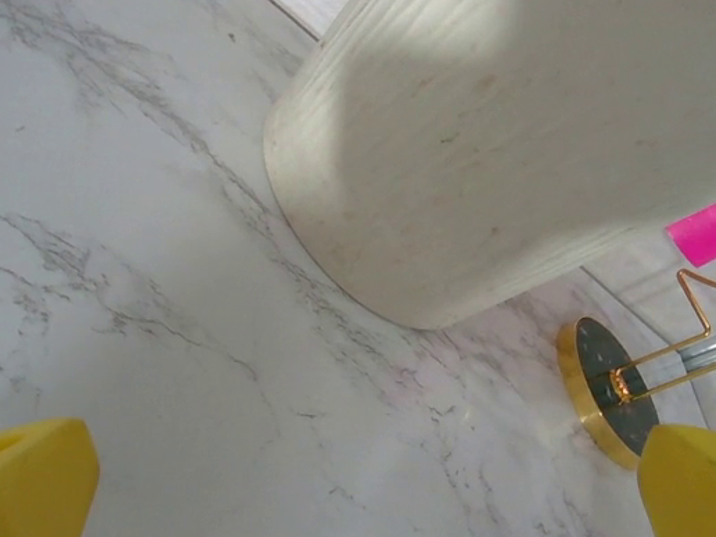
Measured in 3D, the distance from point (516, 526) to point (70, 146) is three hundred forty-eight millimetres.
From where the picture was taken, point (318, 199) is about three hundred twenty-six millimetres away.
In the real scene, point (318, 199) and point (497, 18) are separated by one hundred forty millimetres, point to point.
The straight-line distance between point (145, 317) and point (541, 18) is two hundred fifteen millimetres.
